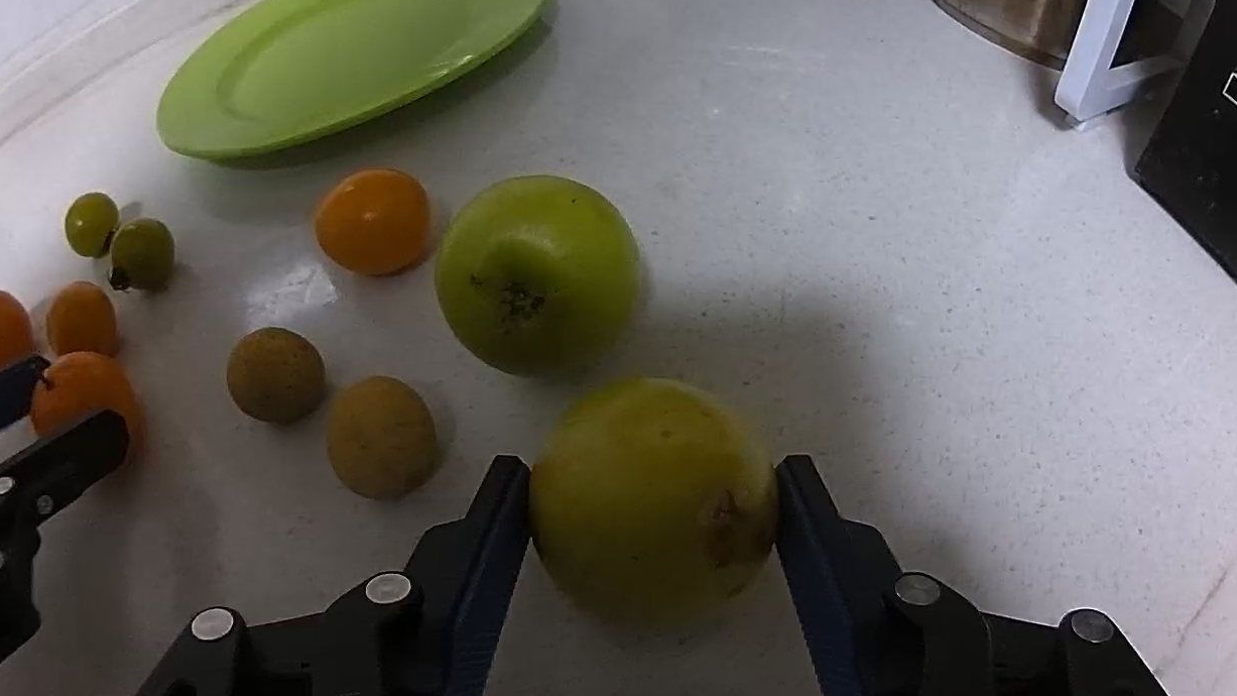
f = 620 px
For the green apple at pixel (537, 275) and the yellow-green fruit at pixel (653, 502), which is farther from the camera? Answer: That's the green apple.
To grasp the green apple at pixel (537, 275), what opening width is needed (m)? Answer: About 0.048 m.
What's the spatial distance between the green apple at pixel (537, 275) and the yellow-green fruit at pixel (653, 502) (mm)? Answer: 59 mm
